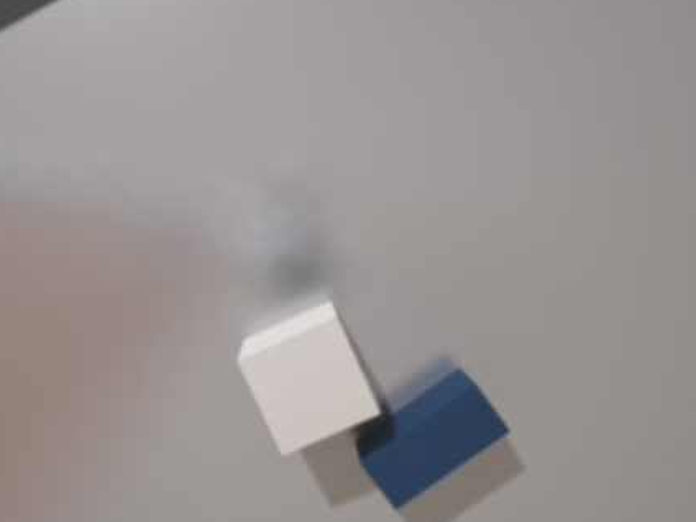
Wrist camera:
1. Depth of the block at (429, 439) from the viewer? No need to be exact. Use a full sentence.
In camera coordinates, the block at (429, 439) has a depth of 31 cm.
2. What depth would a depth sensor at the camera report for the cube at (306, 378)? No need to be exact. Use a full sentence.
The cube at (306, 378) has a depth from the camera of 29 cm.
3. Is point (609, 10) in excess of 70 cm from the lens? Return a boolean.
False
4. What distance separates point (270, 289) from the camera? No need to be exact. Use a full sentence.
From the viewpoint of this photo, point (270, 289) is 33 cm away.
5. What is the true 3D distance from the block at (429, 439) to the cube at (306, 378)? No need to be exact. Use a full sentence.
The block at (429, 439) and the cube at (306, 378) sit about 7 cm from each other.
